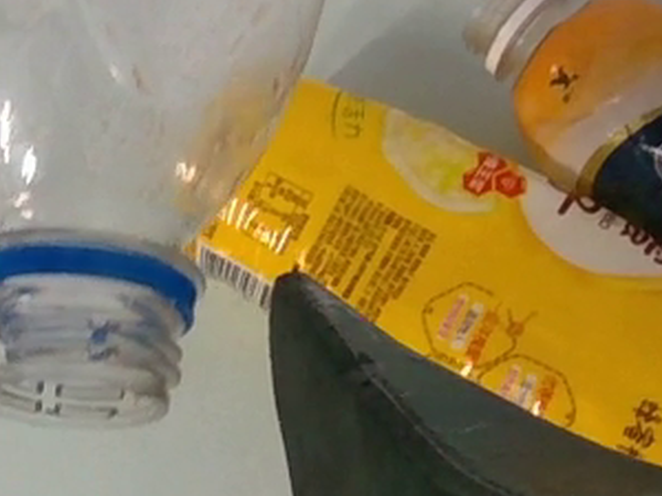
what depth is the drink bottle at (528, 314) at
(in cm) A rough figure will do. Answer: Around 26 centimeters
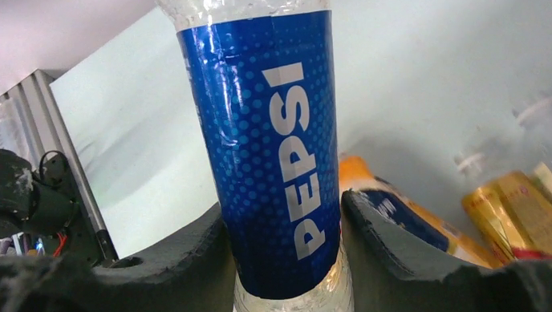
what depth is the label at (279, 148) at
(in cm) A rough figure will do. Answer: Around 9 centimeters
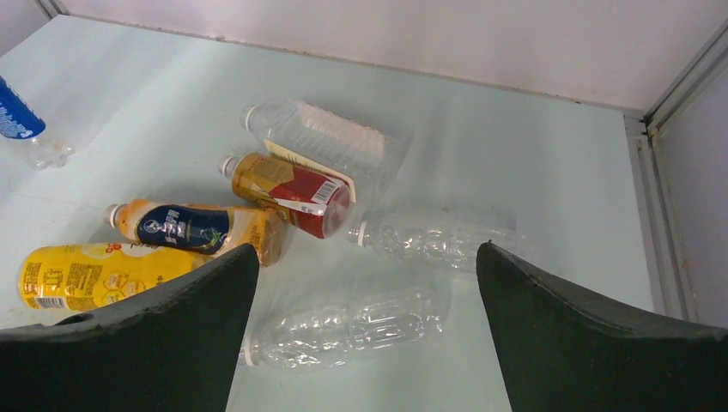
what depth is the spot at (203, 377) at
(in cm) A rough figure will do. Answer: Around 10 centimeters
